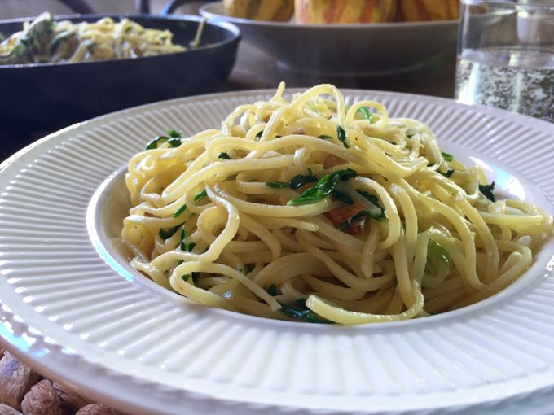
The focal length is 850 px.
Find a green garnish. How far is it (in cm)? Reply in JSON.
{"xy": [323, 188], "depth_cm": 30.6}
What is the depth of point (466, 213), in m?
0.328
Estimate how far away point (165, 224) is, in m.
0.331
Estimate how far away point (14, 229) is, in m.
0.302
